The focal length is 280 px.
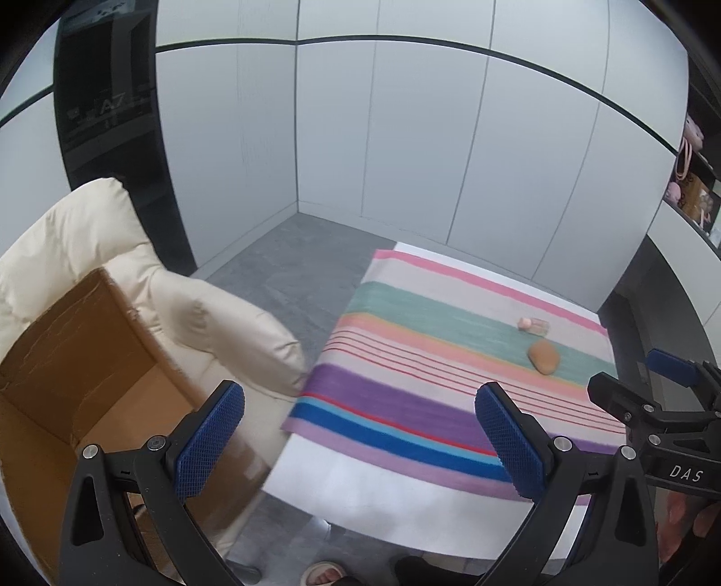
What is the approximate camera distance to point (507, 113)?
76.1 cm

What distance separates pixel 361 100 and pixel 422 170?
1.421 feet

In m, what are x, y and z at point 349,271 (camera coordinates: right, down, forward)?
(-0.037, -0.152, 1.238)

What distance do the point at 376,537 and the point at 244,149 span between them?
1339 millimetres

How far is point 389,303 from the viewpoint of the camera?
0.47m

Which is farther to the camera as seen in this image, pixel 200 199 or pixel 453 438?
pixel 200 199

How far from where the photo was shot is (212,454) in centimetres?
7.6

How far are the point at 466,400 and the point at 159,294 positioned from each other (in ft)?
1.70

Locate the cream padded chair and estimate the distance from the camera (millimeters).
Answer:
(216, 324), 355 millimeters

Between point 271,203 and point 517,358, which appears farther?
point 271,203

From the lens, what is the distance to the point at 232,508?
0.23m

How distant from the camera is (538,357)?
0.39 m

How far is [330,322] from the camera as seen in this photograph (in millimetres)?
1028

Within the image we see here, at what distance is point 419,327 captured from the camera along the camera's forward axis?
1.441 ft

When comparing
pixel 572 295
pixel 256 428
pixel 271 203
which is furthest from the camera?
pixel 271 203

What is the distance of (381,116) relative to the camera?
3.330 feet

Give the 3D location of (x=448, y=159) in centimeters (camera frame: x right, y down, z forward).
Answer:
(38.5, -61.7, 101.8)

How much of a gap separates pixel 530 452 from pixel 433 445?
282 mm
